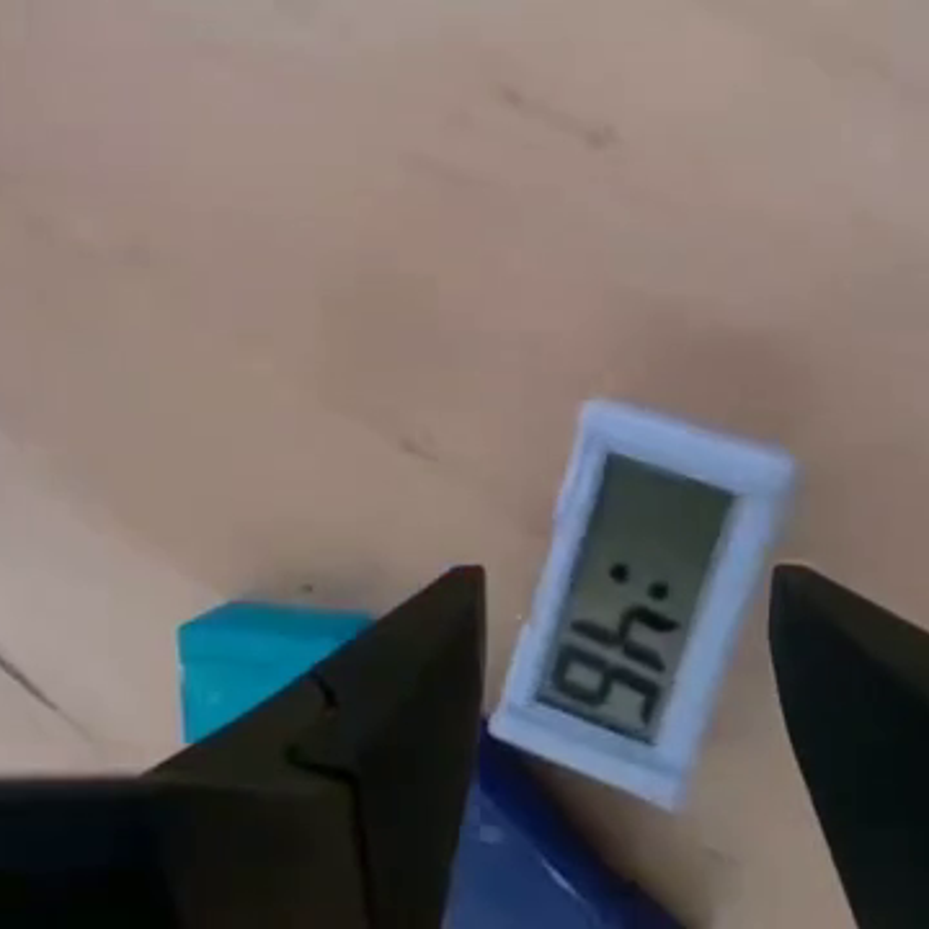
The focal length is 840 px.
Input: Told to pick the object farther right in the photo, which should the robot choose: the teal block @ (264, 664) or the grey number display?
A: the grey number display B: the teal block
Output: A: the grey number display
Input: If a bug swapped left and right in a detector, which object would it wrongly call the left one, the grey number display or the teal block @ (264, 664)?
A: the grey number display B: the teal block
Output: A: the grey number display
